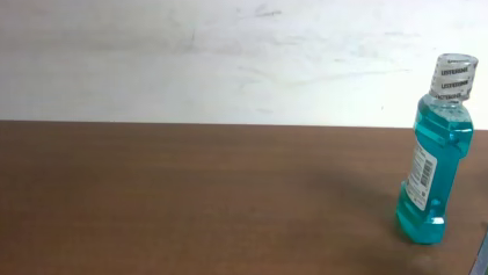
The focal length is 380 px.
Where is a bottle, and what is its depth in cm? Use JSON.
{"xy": [444, 129], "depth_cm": 31.4}
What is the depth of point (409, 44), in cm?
55.4
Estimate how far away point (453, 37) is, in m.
0.544
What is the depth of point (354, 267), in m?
0.354
